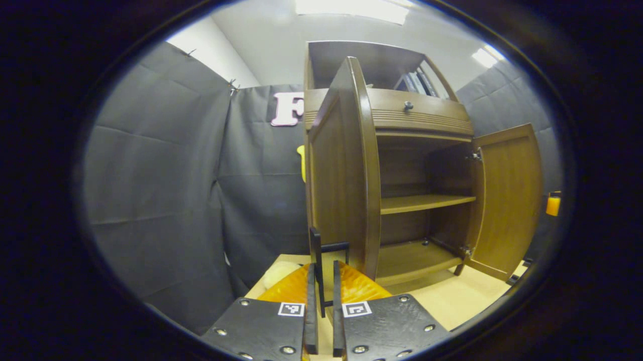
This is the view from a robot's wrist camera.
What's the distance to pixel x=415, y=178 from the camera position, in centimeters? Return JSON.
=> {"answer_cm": 77.1}
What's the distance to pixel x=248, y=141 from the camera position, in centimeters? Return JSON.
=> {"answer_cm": 110.8}
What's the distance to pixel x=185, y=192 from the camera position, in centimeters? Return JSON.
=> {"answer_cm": 66.1}
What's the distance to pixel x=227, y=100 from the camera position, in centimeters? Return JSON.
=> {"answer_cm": 112.7}
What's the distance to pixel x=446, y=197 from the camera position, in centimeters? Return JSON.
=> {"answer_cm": 47.6}
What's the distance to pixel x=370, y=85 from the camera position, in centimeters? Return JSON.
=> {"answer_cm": 72.6}
